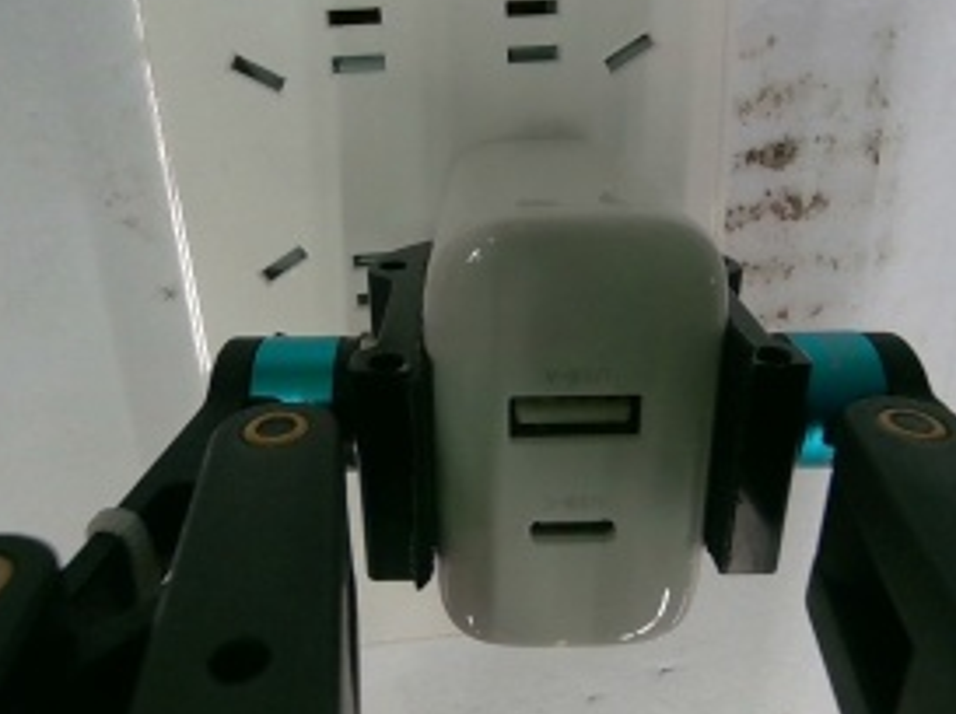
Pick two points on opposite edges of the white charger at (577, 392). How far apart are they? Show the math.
Real size ≈ 3.1 cm
Endpoints: (435, 392), (712, 392)
Apparent size = 712 − 435 = 277 px
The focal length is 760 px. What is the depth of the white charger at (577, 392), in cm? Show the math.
Distance = focal length × real size / apparent size = 760 × 3.1 / 277 = 8.5 cm
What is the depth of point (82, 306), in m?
0.146
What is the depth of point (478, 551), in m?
0.089
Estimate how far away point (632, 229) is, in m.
0.079
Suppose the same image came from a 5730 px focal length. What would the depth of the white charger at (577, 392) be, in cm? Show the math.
Distance = focal length × real size / apparent size = 5730 × 3.1 / 277 = 64.1 cm
